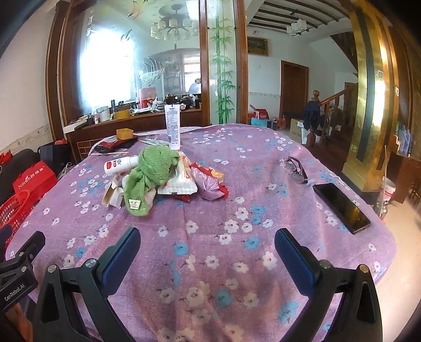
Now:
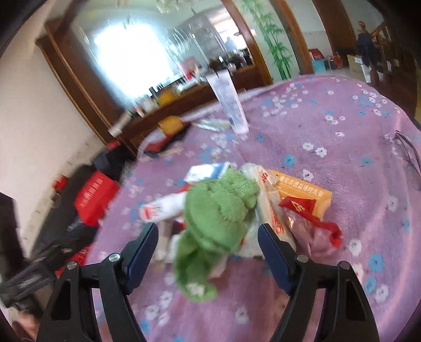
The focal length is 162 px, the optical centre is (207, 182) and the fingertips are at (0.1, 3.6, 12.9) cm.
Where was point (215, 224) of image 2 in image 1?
[156, 158]
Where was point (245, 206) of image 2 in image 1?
[171, 160]
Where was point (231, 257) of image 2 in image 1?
[157, 195]
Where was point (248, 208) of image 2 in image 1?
[172, 162]
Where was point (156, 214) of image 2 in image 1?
[116, 165]
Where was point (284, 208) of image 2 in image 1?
[191, 167]
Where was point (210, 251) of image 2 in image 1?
[150, 174]
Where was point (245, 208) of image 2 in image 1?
[171, 159]
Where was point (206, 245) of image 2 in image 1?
[150, 167]
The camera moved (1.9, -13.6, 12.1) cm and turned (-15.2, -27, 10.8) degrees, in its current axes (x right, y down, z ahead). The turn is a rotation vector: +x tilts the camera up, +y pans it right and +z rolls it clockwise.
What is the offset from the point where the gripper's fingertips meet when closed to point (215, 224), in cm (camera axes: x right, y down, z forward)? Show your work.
Same point in image 1: (156, 158)
Lens distortion: small
Without the rotation = (156, 158) rotated by (15.2, 27, -10.8) degrees = (225, 116)
Parallax in y = 116 - 224 = -108 px
Pixels from centre = 116 - 182 = -66 px
Depth = (focal length * move down - pixels from centre * move ahead) / parallax = (162 * (-13.6) - (-66) * 12.1) / (-108) = (-2203.2 - (-798.6)) / (-108) = -1404.6 / (-108) = 13.0 cm
Right of the camera = (x - centre x) * depth / focal length = (215 - 207) * 13.0 / 162 = 0.6 cm
Down from the camera = (y - centre y) * depth / focal length = (224 - 182) * 13.0 / 162 = 3.4 cm
From the fingertips = (right, down, depth) - fingertips = (0.6, 3.4, 13.0) - (0.1, 3.6, 12.9) = (0.5, -0.2, 0.1) cm
Between the fingers? yes
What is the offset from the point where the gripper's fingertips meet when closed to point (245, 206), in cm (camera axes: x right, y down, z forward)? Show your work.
Same point in image 1: (171, 160)
Lens distortion: small
Without the rotation = (171, 160) rotated by (15.2, 27, -10.8) degrees = (241, 113)
Parallax in y = 113 - 206 = -93 px
Pixels from centre = 113 - 182 = -69 px
Depth = (focal length * move down - pixels from centre * move ahead) / parallax = (162 * (-13.6) - (-69) * 12.1) / (-93) = (-2203.2 - (-834.9)) / (-93) = -1368.3 / (-93) = 14.7 cm
Right of the camera: about 3.5 cm
Down from the camera: about 2.3 cm
From the fingertips = (right, down, depth) - fingertips = (3.5, 2.3, 14.7) - (0.1, 3.6, 12.9) = (3.4, -1.3, 1.8) cm
Between the fingers? no
